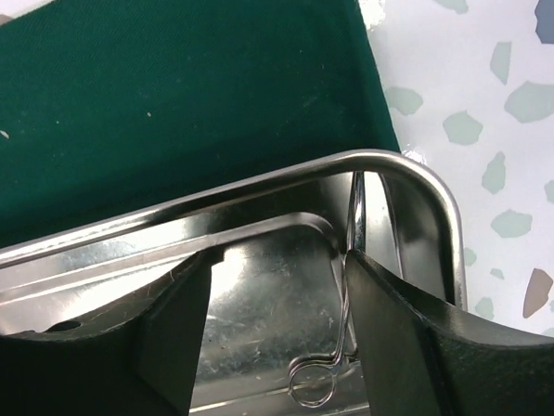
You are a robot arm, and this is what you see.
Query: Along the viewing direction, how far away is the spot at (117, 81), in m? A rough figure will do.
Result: About 0.13 m from the camera.
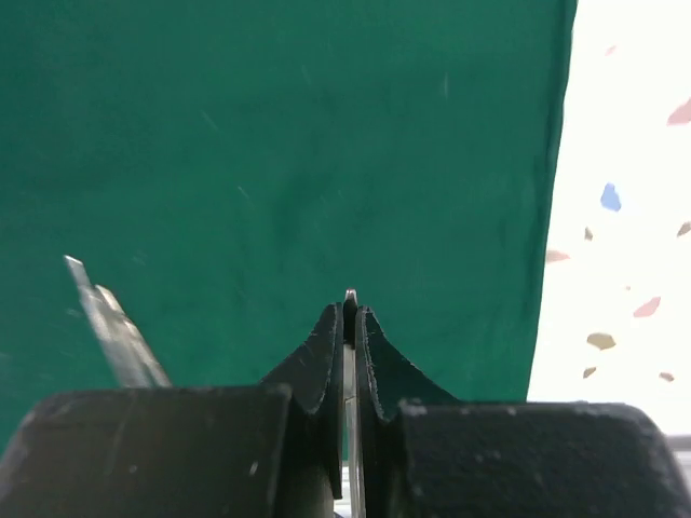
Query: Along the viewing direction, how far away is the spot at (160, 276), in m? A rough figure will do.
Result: About 0.28 m from the camera.
